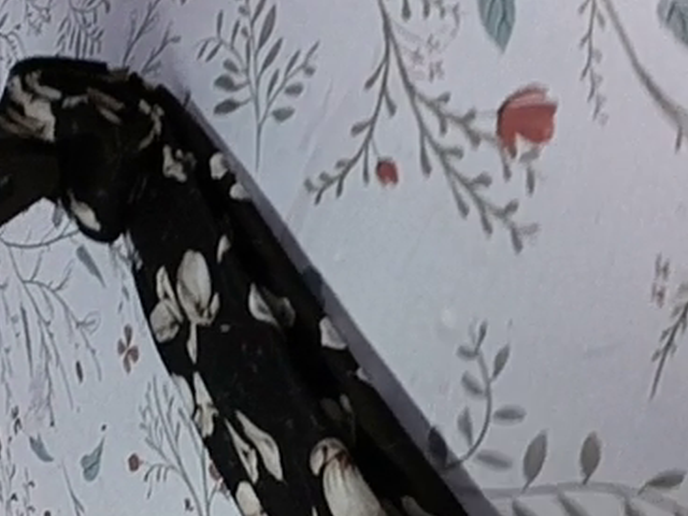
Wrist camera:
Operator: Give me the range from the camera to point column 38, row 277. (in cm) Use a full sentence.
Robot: From the lens, point column 38, row 277 is about 24.7 centimeters away.
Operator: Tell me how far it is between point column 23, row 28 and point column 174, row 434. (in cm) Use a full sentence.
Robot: Point column 174, row 434 lies at a distance from point column 23, row 28 of about 24.4 centimeters.
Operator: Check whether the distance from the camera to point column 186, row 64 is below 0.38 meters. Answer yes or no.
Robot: Yes.
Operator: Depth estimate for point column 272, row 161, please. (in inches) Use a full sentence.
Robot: The estimated depth of point column 272, row 161 from the camera is 5.6 inches.
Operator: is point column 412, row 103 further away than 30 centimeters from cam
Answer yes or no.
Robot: No.
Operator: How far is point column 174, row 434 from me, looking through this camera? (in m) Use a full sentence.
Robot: In camera coordinates, point column 174, row 434 has a depth of 0.168 meters.
